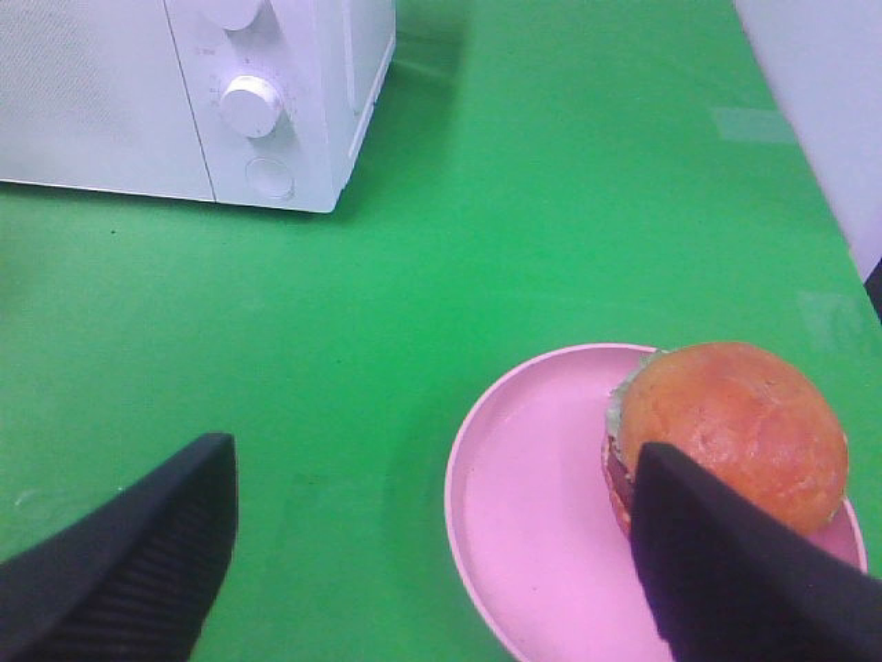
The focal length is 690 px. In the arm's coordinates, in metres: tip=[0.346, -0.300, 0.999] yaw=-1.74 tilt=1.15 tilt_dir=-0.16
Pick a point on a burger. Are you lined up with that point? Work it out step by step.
Burger: pixel (724, 429)
Going straight down, the gripper lands: below the picture
Error right in the picture: about 0.118 m
Error up in the picture: about 0.103 m
Picture right, in the arm's axes = (cos(yaw), sin(yaw)) = (cos(-1.74), sin(-1.74)) = (-0.168, -0.986)
Picture up, in the arm's axes = (-sin(yaw), cos(yaw)) = (0.986, -0.168)
Move = error right * picture right + error up * picture up = 0.118 * (-0.168, -0.986) + 0.103 * (0.986, -0.168) = (0.082, -0.134) m
New position = tip + move = (0.346, -0.300) + (0.082, -0.134) = (0.428, -0.434) m
Distance to move = sqrt(0.082^2 + (-0.134)^2) = 0.157 m
Lined up (within 0.02 m)? 0.157 >= 0.02, so no
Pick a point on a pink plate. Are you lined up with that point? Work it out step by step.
Pink plate: pixel (531, 517)
Going straight down, the gripper lands: below the picture
Error right in the picture: about 0.049 m
Error up in the picture: about 0.119 m
Picture right, in the arm's axes = (cos(yaw), sin(yaw)) = (cos(-1.74), sin(-1.74)) = (-0.168, -0.986)
Picture up, in the arm's axes = (-sin(yaw), cos(yaw)) = (0.986, -0.168)
Move = error right * picture right + error up * picture up = 0.049 * (-0.168, -0.986) + 0.119 * (0.986, -0.168) = (0.109, -0.068) m
New position = tip + move = (0.346, -0.300) + (0.109, -0.068) = (0.455, -0.368) m
Distance to move = sqrt(0.109^2 + (-0.068)^2) = 0.128 m
Lined up (within 0.02 m)? 0.128 >= 0.02, so no
